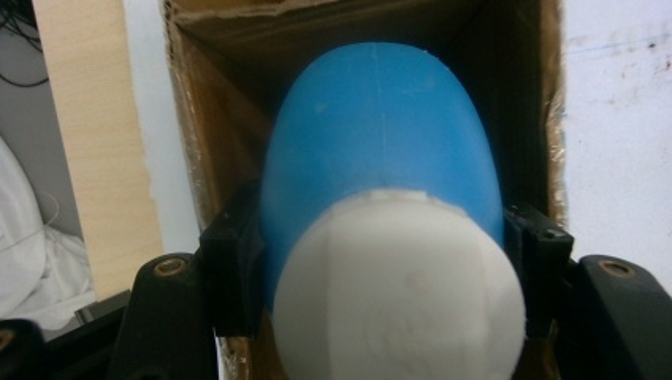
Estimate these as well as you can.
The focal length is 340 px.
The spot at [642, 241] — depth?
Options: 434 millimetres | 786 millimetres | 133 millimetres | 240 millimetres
240 millimetres
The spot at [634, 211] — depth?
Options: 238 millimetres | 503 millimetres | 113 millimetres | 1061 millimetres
238 millimetres
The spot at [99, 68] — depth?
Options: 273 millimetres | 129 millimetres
273 millimetres
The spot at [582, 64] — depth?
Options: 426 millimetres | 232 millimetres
232 millimetres
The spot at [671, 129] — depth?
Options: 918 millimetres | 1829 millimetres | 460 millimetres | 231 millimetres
231 millimetres
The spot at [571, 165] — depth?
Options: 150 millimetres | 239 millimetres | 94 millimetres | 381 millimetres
239 millimetres
